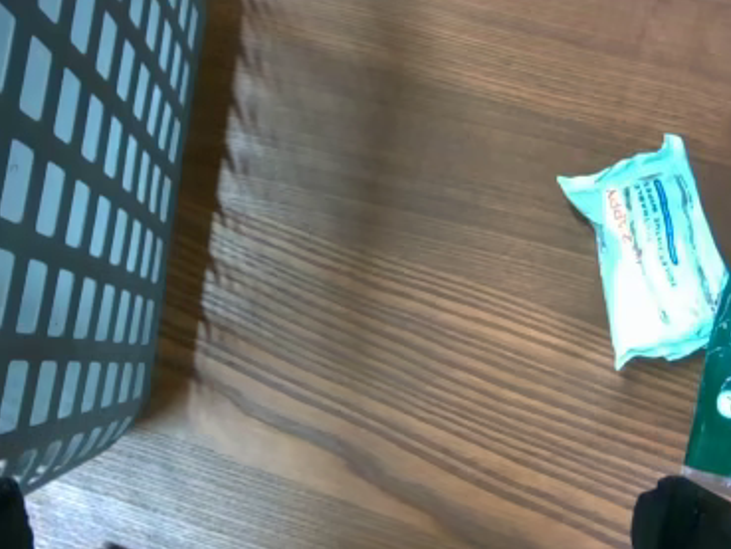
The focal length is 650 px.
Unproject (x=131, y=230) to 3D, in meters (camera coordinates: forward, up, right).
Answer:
(0.324, 0.022, -0.119)

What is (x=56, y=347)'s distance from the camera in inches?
10.00

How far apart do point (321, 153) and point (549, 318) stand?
180 millimetres

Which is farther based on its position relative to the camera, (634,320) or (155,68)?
(634,320)

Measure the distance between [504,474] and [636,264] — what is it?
0.474ft

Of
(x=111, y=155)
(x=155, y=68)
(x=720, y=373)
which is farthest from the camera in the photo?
(x=720, y=373)

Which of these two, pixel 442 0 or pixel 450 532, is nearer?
pixel 450 532

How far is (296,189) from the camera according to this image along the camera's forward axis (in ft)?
1.40

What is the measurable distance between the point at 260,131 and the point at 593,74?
8.72 inches

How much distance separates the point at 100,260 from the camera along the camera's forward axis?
28.5 cm

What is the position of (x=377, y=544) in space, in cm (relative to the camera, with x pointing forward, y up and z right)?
(38.5, -16.2, 0.7)

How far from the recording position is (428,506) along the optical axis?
38.6 cm

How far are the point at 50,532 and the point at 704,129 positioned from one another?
488mm

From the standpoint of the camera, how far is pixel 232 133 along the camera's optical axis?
0.44m

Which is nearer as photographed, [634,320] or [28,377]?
[28,377]

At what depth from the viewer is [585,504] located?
1.245ft

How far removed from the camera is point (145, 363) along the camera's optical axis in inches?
15.16

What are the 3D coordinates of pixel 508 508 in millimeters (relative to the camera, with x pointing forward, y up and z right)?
(383, -139, 84)

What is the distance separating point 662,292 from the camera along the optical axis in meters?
0.36

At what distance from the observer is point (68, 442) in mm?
284

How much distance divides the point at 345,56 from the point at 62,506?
1.149 feet

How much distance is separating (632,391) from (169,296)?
29.6 centimetres

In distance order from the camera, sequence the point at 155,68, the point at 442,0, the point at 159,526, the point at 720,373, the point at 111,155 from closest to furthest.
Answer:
the point at 111,155, the point at 155,68, the point at 720,373, the point at 159,526, the point at 442,0
